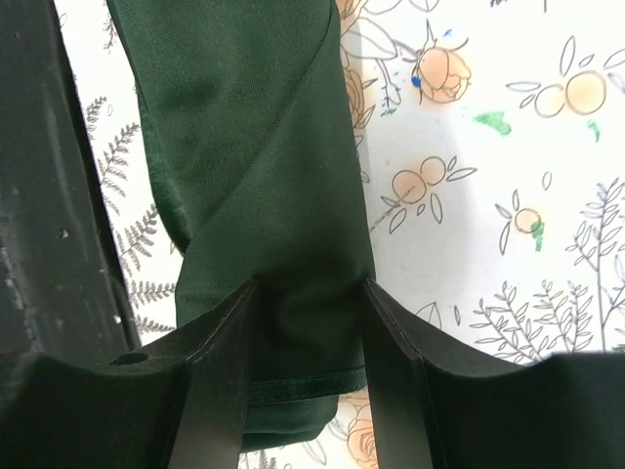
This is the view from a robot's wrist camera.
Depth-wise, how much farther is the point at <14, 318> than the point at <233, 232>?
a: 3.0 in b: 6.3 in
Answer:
a
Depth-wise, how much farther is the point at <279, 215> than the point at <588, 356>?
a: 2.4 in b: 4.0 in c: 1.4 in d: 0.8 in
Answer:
b
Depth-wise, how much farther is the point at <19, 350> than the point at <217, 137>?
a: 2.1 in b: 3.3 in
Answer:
b
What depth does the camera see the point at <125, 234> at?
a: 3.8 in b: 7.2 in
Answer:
b
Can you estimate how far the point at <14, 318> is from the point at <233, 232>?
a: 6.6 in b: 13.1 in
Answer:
a
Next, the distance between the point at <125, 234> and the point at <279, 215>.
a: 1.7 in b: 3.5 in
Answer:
b
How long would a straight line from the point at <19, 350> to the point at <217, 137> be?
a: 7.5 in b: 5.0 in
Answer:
a
